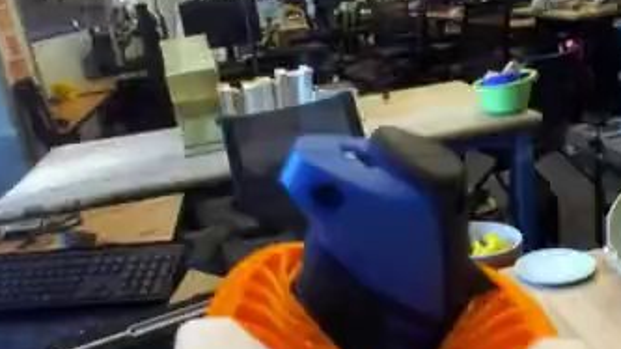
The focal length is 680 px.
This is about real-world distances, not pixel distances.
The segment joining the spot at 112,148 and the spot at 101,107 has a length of 193.6 cm.
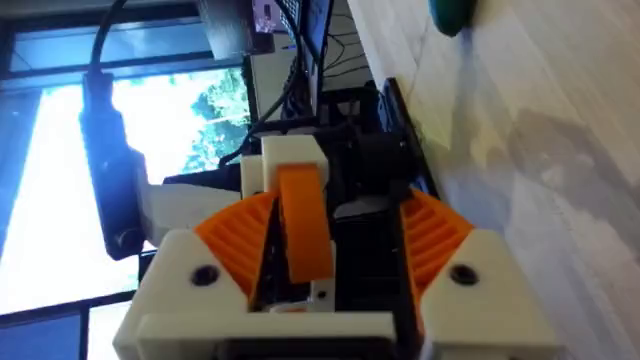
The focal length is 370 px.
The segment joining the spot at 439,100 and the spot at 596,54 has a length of 17.4 cm.
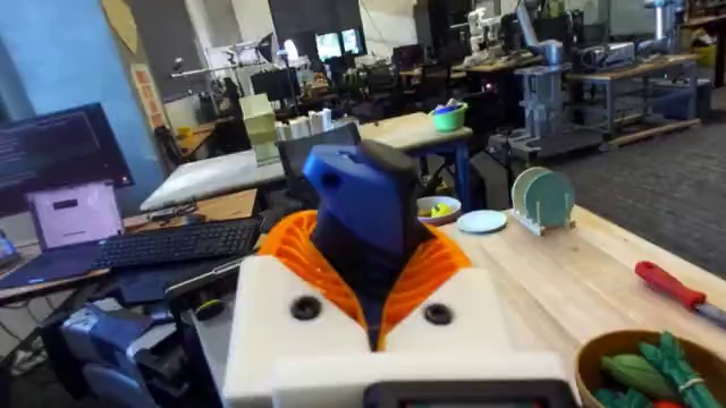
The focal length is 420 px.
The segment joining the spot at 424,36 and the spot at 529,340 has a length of 574.4 cm.
